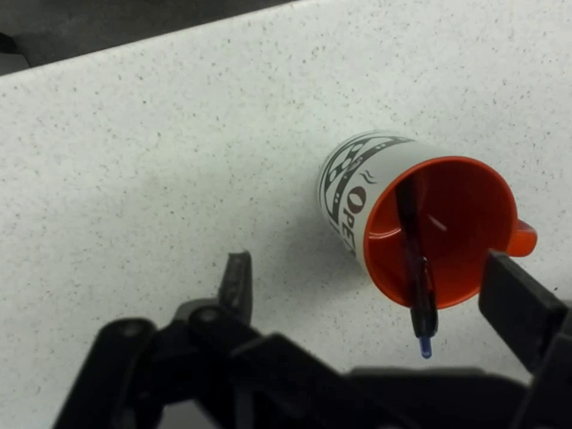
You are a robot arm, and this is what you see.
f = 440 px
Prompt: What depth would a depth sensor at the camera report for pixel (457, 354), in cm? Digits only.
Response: 37.4

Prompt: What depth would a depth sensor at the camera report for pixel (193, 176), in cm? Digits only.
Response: 28.8

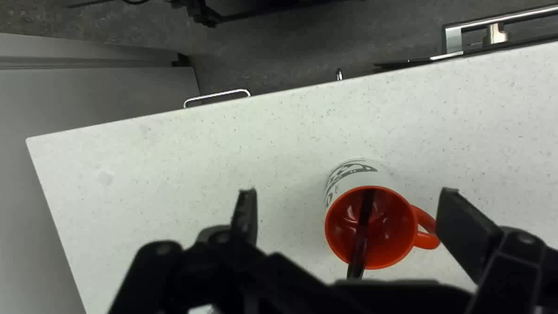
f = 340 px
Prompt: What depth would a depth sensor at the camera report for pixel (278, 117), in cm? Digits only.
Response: 39.5

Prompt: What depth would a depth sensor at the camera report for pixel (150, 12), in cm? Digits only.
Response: 123.5

